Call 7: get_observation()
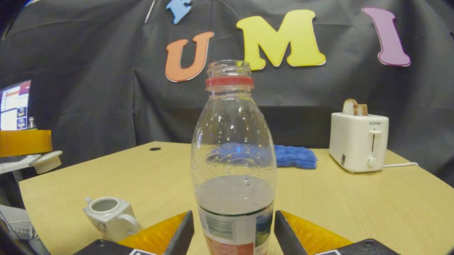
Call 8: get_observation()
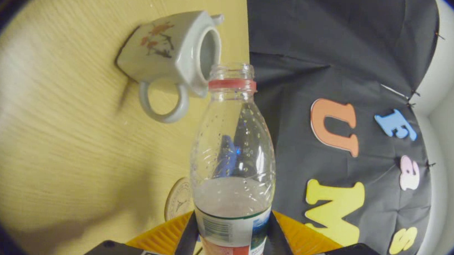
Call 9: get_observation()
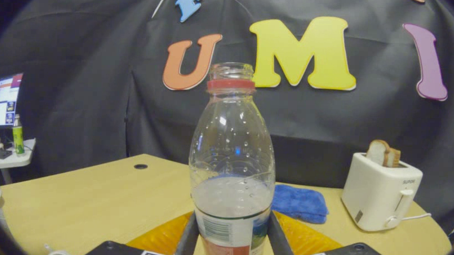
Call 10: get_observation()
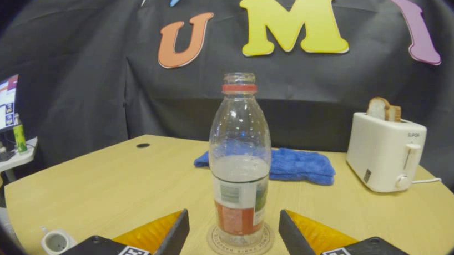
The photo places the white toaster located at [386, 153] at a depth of 233 mm.
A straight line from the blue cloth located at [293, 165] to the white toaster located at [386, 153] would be 228 mm long.
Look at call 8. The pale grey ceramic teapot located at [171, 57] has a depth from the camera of 84 mm.
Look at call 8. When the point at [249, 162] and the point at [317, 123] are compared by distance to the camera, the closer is the point at [249, 162].
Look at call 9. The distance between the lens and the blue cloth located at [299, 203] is 380 mm.
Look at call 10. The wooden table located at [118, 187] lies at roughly 345 mm from the camera.
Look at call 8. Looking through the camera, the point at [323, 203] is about 571 mm away.
